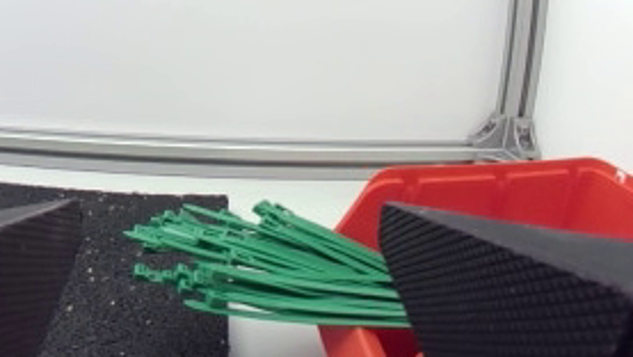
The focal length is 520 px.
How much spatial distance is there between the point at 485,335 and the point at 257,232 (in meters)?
0.237

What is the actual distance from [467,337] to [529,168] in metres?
0.304

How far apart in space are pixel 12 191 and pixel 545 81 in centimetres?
63.6

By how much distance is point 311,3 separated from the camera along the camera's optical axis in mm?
586

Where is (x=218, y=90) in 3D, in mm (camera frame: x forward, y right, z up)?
(610, -118, 105)

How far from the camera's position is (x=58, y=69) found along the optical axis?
1.858ft

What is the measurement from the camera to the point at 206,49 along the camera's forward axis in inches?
23.13

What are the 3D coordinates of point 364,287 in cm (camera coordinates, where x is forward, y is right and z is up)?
(29.6, 2.8, -6.3)

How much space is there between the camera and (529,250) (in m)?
0.069

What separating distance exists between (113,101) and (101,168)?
0.276 feet

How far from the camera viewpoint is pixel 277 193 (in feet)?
1.913

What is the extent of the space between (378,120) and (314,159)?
0.336ft

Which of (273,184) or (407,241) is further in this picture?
(273,184)

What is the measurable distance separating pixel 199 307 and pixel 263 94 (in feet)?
1.383

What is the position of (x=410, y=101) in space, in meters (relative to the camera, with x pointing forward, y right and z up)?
(0.656, 0.121, 0.095)

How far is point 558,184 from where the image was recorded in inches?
14.27

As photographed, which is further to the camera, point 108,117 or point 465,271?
point 108,117

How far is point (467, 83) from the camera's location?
2.161 ft

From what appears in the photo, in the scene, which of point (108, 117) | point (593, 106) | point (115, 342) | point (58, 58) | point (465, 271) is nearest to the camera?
point (465, 271)

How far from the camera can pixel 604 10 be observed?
48.1cm

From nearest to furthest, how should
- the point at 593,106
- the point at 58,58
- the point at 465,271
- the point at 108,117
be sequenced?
the point at 465,271 < the point at 593,106 < the point at 58,58 < the point at 108,117

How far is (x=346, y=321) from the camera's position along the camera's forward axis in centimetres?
26.8
